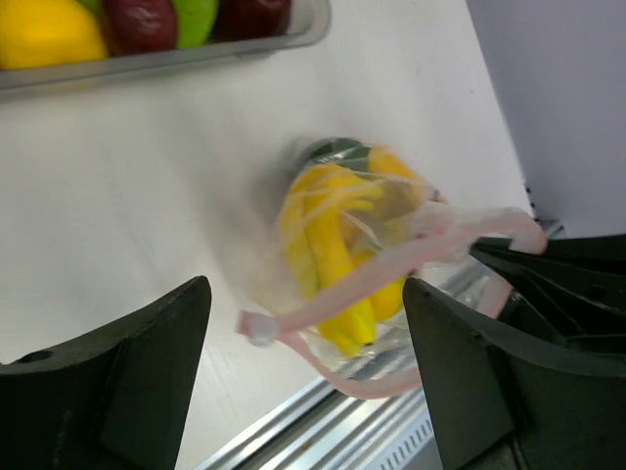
Prompt: How far into the scene is pixel (309, 281), counting from the camera?
Response: 292 millimetres, roughly.

Prompt: Say the depth of pixel (167, 223).
Response: About 360 millimetres.

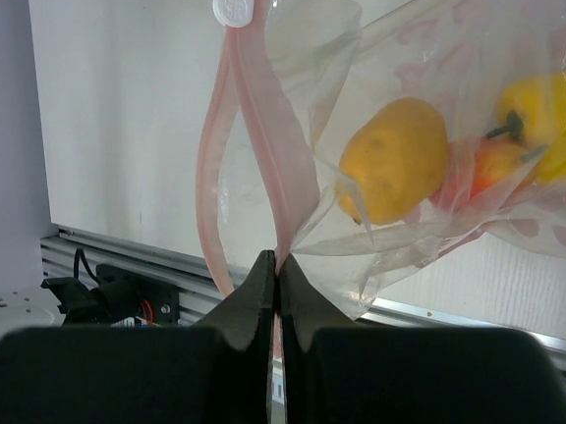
Prompt: How far into the scene is pixel (373, 83), counting from the camera?
Response: 341 millimetres, roughly.

Prompt: Say the depth of pixel (108, 229).
Response: About 645 millimetres.

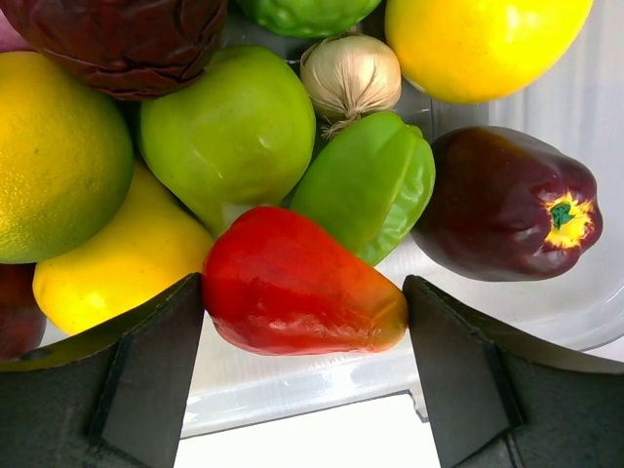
Prompt: How far into the scene is pixel (460, 119), counting from the camera?
Response: 215 millimetres, roughly.

Prompt: Say the depth of pixel (64, 113).
Response: About 115 millimetres.

